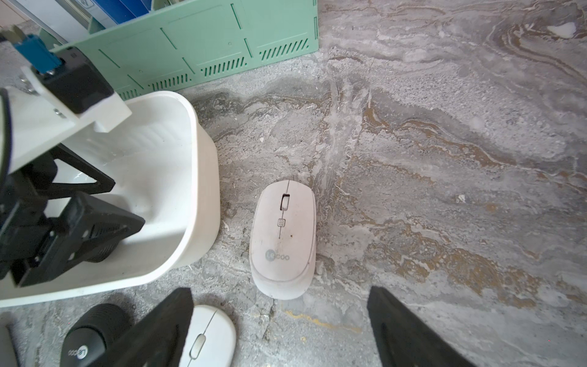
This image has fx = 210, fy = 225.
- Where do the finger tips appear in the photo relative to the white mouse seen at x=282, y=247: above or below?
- below
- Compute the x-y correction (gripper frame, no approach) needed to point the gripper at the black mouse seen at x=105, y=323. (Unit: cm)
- 17.0 cm left, 11.4 cm down
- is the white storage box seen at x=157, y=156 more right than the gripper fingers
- no
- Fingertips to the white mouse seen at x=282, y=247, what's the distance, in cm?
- 7.9 cm
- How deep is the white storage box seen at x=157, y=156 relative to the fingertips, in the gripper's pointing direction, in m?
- 0.189 m
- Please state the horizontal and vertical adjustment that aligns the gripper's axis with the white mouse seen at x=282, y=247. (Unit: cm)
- 0.1 cm left, 3.7 cm down
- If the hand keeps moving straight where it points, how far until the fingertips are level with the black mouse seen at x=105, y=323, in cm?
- 5.5 cm
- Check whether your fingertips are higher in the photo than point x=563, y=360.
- yes
